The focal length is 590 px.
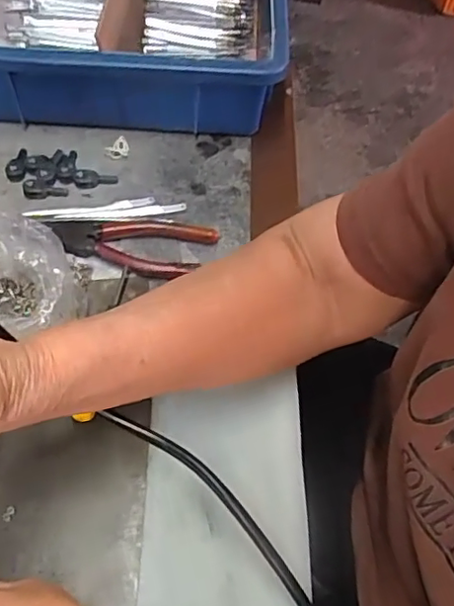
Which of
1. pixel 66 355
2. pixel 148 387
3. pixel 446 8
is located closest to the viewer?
pixel 66 355

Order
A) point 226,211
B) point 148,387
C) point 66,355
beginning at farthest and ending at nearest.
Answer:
point 226,211
point 148,387
point 66,355

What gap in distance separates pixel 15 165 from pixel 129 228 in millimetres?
115

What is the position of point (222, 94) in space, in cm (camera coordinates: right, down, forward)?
(-0.4, -16.4, 48.1)

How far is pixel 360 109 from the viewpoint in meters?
1.458

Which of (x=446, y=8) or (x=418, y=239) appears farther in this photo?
(x=446, y=8)

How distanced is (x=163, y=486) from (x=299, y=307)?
13.0 cm

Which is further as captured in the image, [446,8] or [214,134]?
[446,8]

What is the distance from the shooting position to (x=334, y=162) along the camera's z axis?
1.363 m

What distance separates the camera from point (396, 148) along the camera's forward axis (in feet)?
4.542

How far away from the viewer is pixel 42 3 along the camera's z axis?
1.822ft

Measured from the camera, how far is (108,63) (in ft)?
1.495

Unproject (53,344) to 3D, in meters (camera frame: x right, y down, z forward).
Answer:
(-0.081, 0.020, 0.272)

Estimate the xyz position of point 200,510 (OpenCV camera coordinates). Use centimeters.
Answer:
(-1.5, 12.0, 33.5)

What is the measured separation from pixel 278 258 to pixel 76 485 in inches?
7.05

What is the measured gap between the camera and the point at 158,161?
19.87 inches

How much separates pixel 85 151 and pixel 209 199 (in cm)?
11.9

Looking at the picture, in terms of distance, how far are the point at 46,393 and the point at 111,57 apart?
0.958 ft

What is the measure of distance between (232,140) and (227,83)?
0.202 feet

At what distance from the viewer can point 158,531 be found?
32.7 centimetres

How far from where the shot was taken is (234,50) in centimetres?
56.5

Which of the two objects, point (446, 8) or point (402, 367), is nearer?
point (402, 367)

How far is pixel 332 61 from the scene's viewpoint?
60.23 inches
